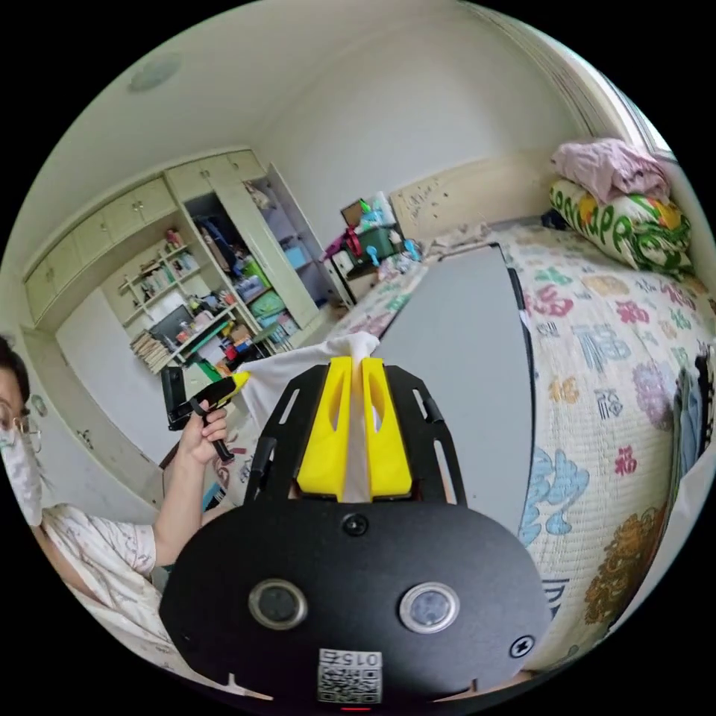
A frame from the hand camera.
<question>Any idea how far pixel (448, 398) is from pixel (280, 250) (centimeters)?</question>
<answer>Around 461.9 centimeters</answer>
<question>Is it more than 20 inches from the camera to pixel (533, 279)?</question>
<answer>Yes</answer>
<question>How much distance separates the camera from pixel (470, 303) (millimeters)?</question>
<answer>Around 1122 millimeters</answer>
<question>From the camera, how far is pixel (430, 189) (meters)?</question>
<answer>Around 2.430 meters</answer>
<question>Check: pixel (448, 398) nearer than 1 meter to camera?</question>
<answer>Yes</answer>
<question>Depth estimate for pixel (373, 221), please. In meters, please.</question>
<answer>Around 2.988 meters</answer>
